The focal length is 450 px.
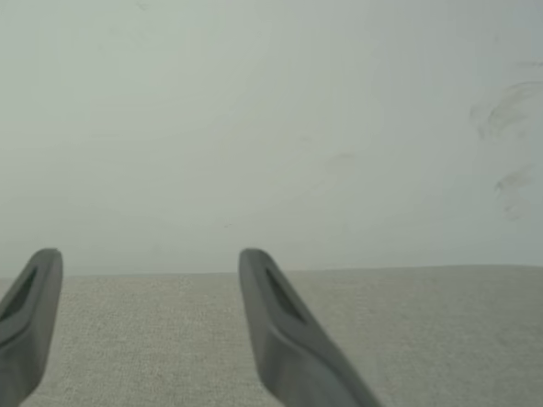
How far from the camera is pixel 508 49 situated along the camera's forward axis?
616mm

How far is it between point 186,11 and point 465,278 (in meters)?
0.431

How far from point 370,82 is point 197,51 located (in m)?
0.219

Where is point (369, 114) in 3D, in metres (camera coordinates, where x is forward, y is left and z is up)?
(0.630, -0.118, 0.112)

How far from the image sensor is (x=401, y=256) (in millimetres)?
702

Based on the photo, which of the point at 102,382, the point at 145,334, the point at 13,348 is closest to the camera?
the point at 13,348

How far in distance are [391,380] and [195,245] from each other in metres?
0.401

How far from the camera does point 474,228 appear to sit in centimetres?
69.4

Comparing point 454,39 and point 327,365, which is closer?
point 327,365

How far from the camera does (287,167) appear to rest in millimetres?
644

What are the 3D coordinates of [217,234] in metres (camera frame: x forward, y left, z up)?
(0.669, 0.080, -0.045)

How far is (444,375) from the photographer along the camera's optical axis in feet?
1.103

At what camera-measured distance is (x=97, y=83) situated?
581 millimetres

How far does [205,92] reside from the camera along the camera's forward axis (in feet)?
1.969

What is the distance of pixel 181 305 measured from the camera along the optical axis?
0.414 m

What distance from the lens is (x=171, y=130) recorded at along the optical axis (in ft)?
2.008

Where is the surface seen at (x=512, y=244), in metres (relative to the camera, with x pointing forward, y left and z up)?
(0.707, -0.318, -0.058)

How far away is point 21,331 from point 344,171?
0.600 meters

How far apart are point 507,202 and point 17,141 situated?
67.7 cm

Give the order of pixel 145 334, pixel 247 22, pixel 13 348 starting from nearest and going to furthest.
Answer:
1. pixel 13 348
2. pixel 145 334
3. pixel 247 22

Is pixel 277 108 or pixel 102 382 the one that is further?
pixel 277 108

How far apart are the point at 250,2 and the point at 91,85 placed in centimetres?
22.8

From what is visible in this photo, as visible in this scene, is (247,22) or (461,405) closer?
(461,405)
